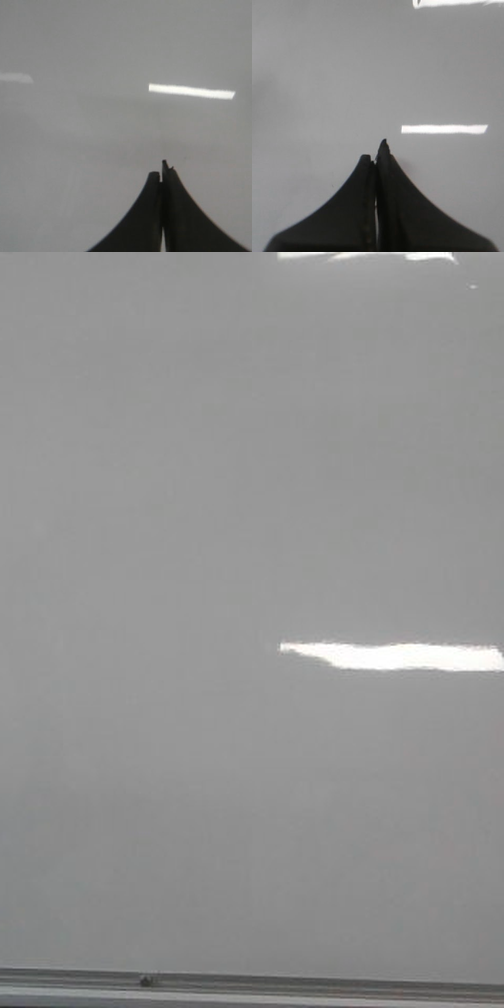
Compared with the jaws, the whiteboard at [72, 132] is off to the left.
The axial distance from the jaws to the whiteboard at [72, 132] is 25.8 cm.
